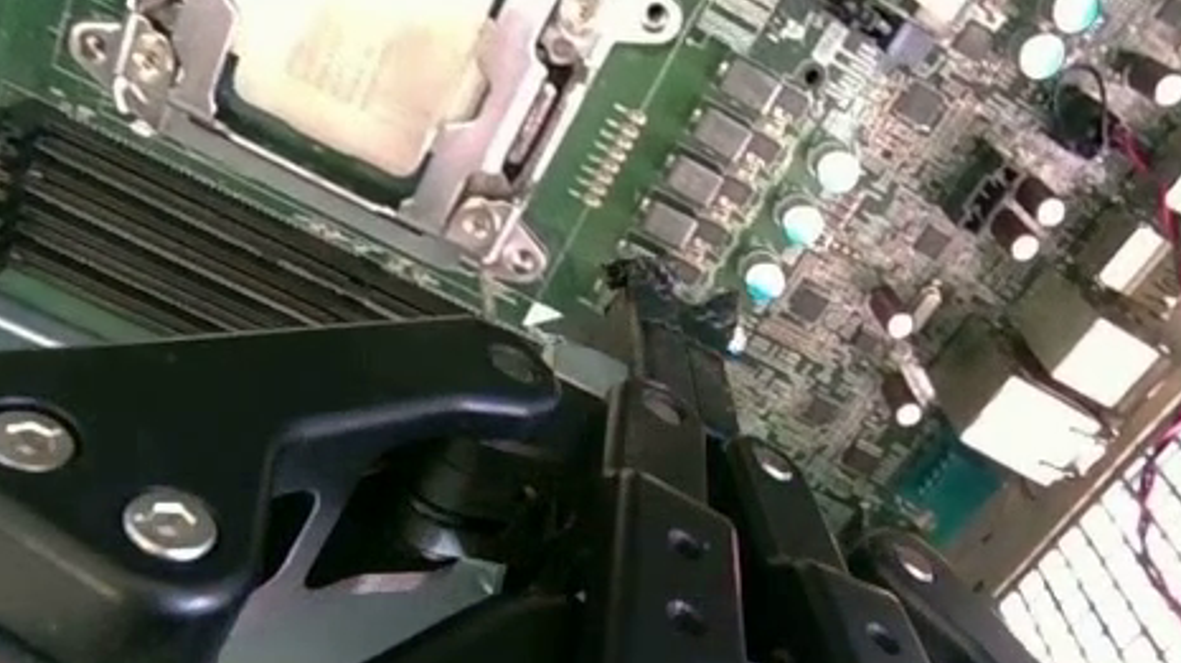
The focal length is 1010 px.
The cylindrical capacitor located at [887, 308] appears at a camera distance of 20.7 cm.
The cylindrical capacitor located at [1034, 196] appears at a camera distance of 19.5 cm.
